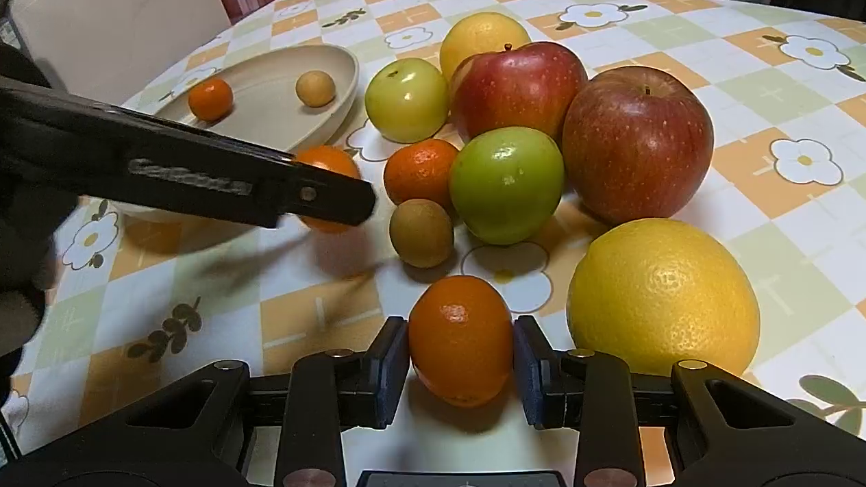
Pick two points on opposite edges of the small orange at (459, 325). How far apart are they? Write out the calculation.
Physical size ≈ 3.7 cm
Opposite edges: (456, 275), (465, 408)
Apparent size = √((465 − 456)² + (408 − 275)²) = 133 px
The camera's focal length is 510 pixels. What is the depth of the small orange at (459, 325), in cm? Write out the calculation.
Distance = focal length × physical size ÷ apparent size = 510 × 3.7 ÷ 133 = 14.2 cm
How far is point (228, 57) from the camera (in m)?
0.493
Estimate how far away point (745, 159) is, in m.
0.224
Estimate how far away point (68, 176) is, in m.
0.093
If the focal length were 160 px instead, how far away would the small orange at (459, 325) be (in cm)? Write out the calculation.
Distance = focal length × physical size ÷ apparent size = 160 × 3.7 ÷ 133 = 4.5 cm
